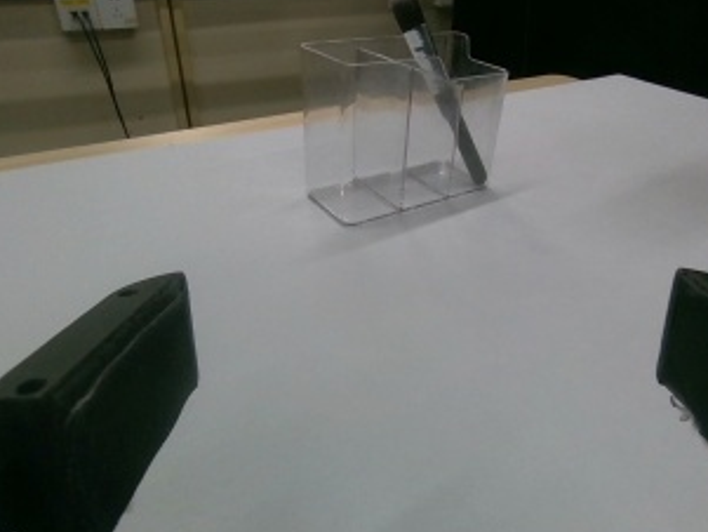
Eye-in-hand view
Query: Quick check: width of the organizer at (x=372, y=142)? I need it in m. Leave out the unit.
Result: 0.131
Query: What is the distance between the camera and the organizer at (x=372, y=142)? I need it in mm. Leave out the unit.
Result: 302
